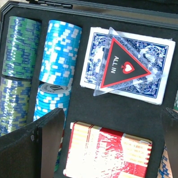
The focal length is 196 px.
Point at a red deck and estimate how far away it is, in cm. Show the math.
Position in the image: (107, 160)
Edge pixels: (68, 150), (146, 169)
Span in the image = √((146 - 68)² + (169 - 150)²) = 80 px
Actual span ≈ 8.9 cm
Depth = focal length · actual span / span in the image = 196 · 8.9 / 80 = 21.8 cm
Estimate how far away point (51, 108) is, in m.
0.214
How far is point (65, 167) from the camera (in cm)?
23.4
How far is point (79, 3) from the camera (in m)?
0.212
